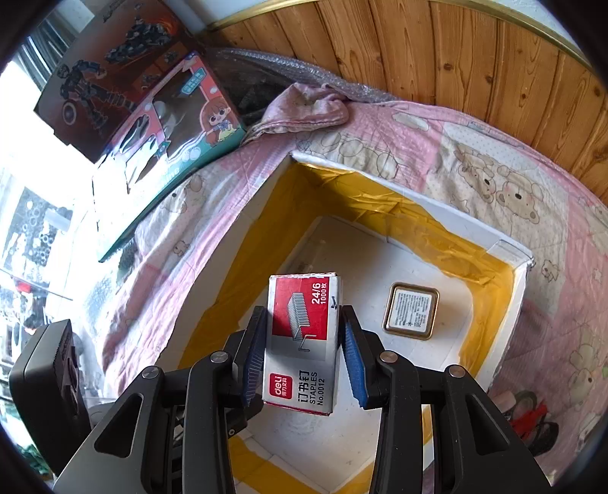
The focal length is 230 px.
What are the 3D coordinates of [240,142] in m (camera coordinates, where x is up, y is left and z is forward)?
(0.193, 0.106, 0.374)

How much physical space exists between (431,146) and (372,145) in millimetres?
93

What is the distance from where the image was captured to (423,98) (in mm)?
296

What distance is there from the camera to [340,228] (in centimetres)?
28.8

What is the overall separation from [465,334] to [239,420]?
0.231 m

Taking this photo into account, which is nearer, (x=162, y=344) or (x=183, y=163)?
(x=162, y=344)

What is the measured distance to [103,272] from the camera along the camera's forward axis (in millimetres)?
428

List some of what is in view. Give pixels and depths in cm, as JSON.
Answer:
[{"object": "container", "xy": [437, 205], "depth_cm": 14.1}, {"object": "small gold-rimmed tin", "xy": [410, 312], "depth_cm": 18.6}]

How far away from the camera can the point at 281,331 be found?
11.0 cm

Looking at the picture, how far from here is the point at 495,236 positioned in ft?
0.391

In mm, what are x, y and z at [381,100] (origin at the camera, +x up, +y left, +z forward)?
(277, -148, 347)

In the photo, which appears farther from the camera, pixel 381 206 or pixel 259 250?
pixel 259 250

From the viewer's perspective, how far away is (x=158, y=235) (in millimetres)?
385

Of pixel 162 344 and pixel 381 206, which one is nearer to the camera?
pixel 381 206

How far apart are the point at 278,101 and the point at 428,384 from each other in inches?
17.01

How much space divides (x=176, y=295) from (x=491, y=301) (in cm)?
42.8

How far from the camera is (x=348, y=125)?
0.353 metres

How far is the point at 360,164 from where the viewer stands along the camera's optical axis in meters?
0.318
